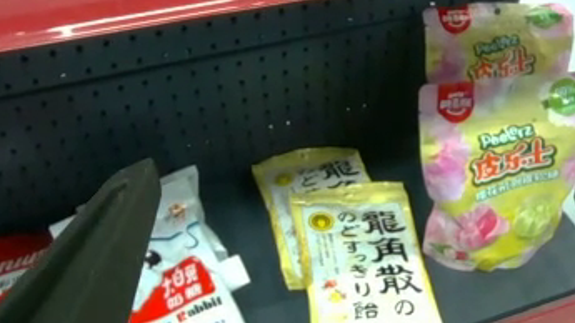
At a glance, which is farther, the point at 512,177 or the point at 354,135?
the point at 354,135

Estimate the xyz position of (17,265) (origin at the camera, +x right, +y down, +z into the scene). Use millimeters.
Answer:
(-275, 108, 578)

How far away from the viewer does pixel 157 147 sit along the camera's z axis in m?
0.626

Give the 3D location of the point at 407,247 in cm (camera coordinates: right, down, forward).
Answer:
(12.5, 9.0, 55.8)

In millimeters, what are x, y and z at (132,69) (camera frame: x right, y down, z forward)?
(-152, -90, 568)

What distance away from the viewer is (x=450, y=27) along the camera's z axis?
585 millimetres

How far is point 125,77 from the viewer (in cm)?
57.2

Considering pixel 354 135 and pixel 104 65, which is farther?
pixel 354 135

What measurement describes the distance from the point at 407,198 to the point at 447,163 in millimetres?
122

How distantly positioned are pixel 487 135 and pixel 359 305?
197 mm

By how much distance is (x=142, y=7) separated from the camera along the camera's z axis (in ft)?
0.655

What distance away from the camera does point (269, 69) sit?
0.607 m

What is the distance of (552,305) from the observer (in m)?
0.530

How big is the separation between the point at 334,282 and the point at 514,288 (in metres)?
0.188

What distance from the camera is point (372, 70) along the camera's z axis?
0.641 metres

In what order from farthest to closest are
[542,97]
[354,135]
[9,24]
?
[354,135], [542,97], [9,24]

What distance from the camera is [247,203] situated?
0.643 m

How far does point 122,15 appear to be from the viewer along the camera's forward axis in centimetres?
19.9

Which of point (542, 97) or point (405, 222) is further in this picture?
point (405, 222)

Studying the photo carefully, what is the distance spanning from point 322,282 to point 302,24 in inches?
10.51

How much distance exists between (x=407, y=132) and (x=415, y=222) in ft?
0.492

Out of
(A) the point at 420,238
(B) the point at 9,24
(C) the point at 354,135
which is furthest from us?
(C) the point at 354,135

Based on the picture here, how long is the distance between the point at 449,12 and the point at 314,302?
0.336m
